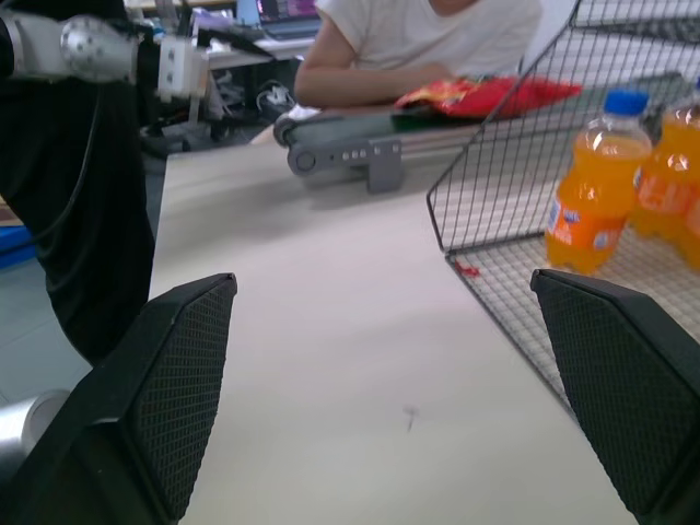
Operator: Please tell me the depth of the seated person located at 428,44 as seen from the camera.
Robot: roughly 34.2in
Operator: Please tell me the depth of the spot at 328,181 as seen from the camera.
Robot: roughly 22.9in
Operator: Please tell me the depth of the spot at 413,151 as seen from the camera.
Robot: roughly 20.8in
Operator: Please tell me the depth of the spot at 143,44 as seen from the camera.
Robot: roughly 16.4in
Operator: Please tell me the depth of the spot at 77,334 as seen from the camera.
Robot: roughly 33.8in
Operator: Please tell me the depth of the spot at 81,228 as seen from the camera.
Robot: roughly 29.4in
